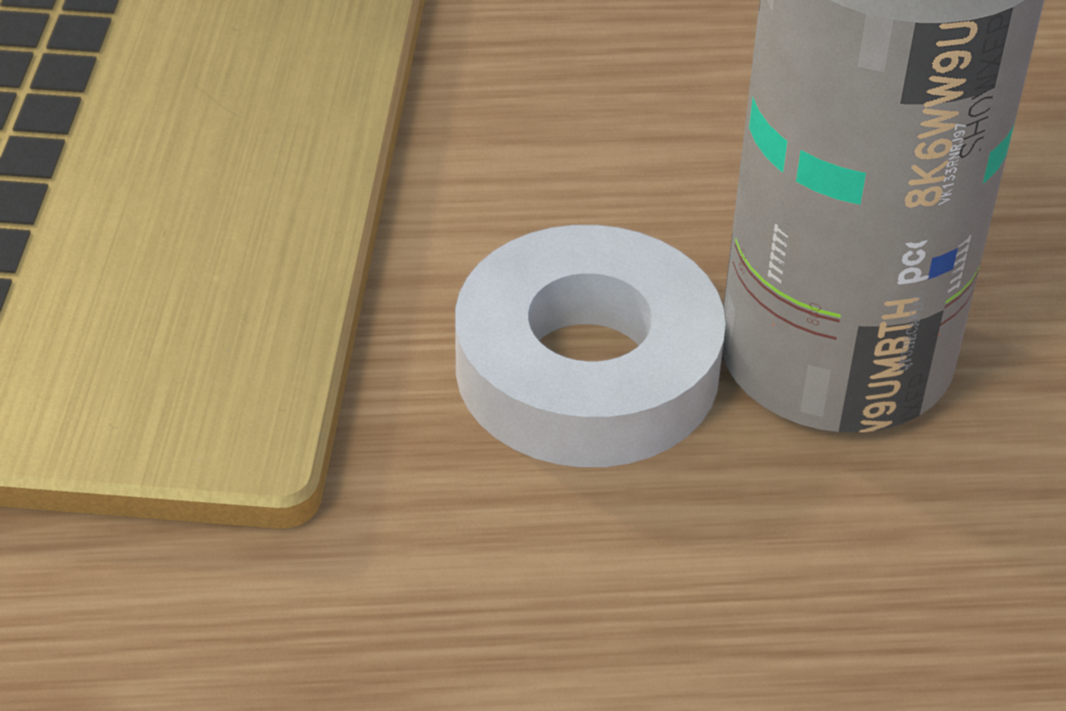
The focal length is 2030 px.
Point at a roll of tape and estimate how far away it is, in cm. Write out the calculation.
Location: (580, 395)
Edge pixels: (455, 345), (722, 345)
Apparent size = 722 - 455 = 267 px
Real size ≈ 6.8 cm
Distance = focal length × real size / apparent size = 2030 × 6.8 / 267 = 51.7 cm
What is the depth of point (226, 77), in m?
0.60
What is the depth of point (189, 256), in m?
0.55
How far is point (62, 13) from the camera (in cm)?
61.8
